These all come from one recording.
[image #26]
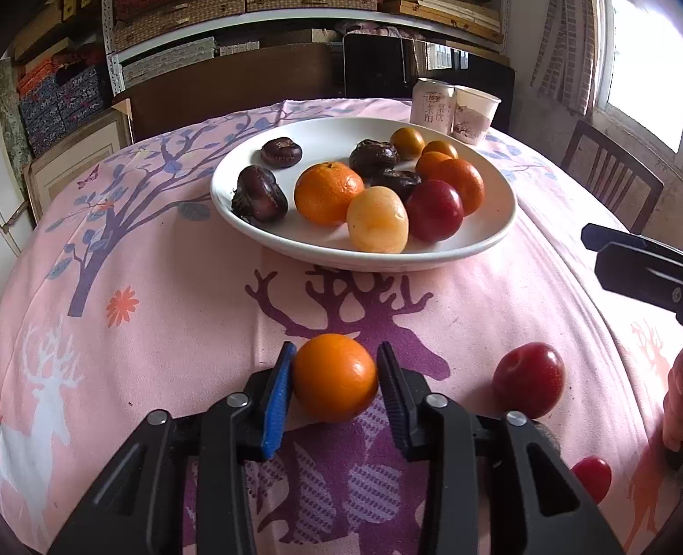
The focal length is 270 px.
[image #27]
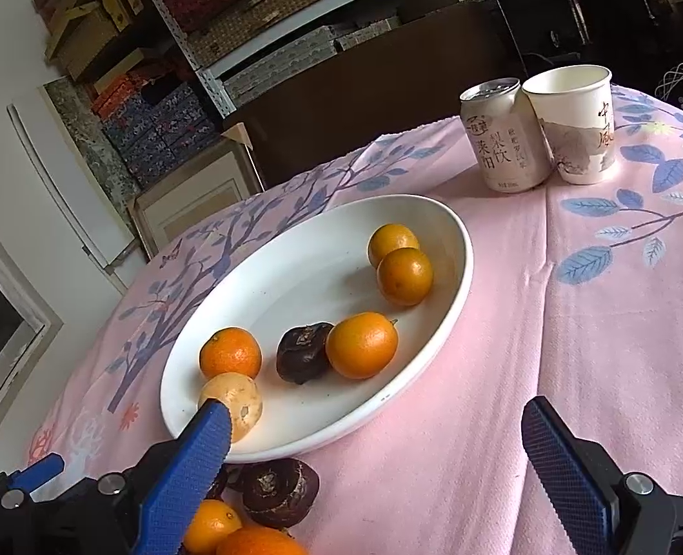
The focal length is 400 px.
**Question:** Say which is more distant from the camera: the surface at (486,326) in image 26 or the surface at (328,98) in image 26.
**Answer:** surface at (328,98) in image 26

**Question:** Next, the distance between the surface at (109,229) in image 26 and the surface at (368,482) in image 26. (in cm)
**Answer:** 30.9

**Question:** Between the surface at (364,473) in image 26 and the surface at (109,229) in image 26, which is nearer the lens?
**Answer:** surface at (364,473) in image 26

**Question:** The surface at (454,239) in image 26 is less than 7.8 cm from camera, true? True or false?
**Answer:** False.

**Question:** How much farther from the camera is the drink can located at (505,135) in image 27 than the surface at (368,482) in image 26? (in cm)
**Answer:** 18.9

